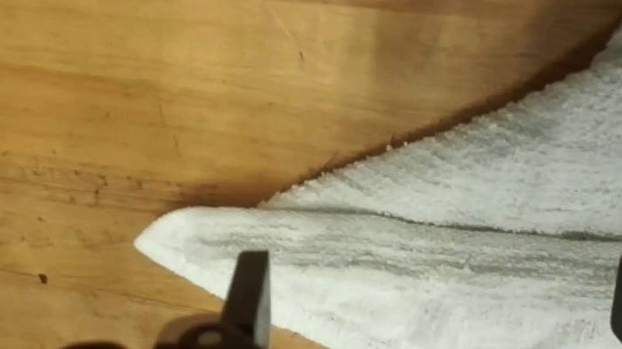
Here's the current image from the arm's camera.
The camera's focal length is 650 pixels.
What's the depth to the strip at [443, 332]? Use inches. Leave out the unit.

10.3

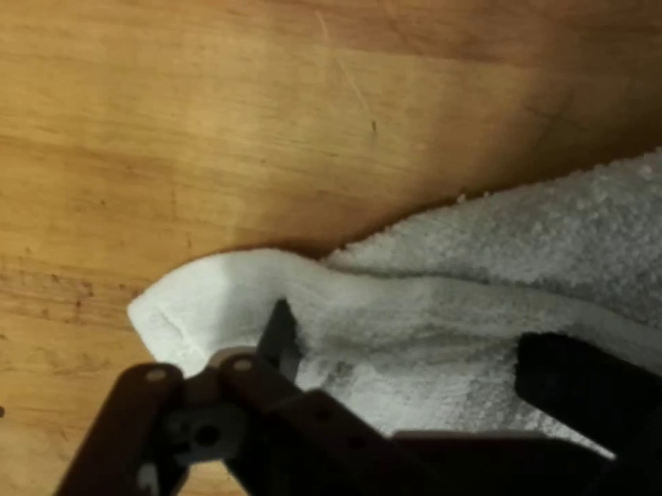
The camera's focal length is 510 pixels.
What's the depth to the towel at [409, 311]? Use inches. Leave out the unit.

5.4

